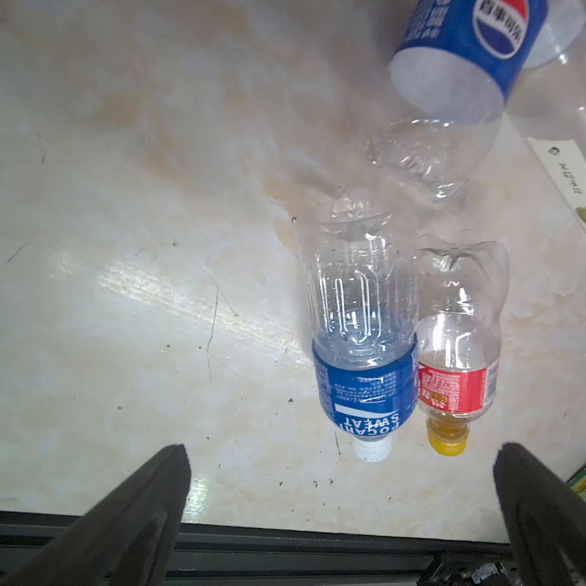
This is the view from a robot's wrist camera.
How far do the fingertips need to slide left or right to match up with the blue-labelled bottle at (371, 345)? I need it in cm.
right 1.8
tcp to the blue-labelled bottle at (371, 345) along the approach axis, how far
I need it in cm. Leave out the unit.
7.7
